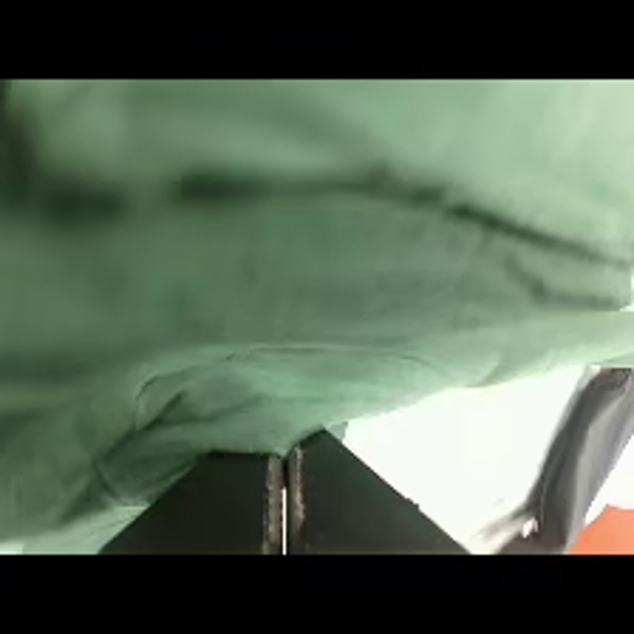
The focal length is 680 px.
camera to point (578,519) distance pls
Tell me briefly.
About 29.4 inches from the camera.
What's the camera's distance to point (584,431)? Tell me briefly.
27.2 inches from the camera.
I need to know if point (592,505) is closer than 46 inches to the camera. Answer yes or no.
Yes
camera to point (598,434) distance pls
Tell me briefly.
27.6 inches from the camera.
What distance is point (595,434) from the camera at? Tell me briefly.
About 27.4 inches from the camera.
